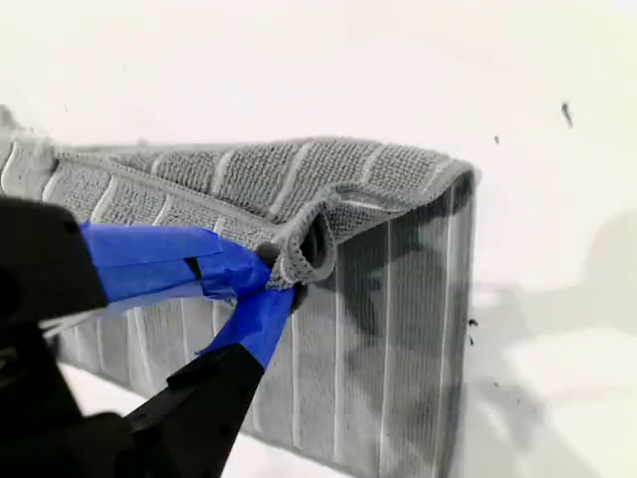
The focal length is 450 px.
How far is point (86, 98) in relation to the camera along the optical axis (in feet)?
0.787

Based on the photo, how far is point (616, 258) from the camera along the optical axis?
0.150 m

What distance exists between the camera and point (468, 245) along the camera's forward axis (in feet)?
0.550

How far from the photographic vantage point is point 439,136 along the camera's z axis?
0.537ft

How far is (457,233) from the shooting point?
0.166 m
